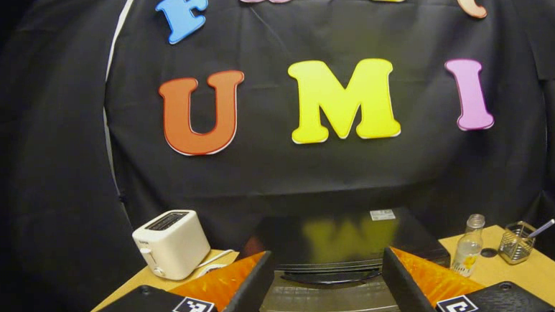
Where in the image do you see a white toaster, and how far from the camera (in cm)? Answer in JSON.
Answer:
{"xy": [171, 243], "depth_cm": 48.2}

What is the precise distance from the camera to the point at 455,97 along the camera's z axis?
57.0 centimetres

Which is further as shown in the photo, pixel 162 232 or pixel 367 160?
pixel 367 160

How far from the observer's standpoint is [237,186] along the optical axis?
29.02 inches

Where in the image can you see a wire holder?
(517, 243)

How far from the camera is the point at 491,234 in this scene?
42.6cm

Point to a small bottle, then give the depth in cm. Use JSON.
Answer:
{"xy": [469, 247], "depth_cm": 29.6}

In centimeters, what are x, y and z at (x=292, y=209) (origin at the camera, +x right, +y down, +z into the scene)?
(4.3, 19.1, 71.0)

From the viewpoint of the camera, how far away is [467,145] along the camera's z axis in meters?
0.57

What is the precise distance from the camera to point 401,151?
637 mm

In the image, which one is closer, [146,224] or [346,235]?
[346,235]

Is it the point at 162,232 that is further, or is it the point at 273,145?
the point at 273,145

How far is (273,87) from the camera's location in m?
0.69

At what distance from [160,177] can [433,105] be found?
99.2 centimetres

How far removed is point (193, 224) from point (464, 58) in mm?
1092

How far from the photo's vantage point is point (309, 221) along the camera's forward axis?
44.6 centimetres

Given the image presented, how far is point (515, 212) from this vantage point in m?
0.53

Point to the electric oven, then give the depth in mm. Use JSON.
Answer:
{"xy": [332, 265], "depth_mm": 273}

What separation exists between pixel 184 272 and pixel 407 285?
58.1 cm

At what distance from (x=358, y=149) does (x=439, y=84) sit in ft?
1.27

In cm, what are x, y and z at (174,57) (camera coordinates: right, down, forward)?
(-40.1, -39.9, 71.2)
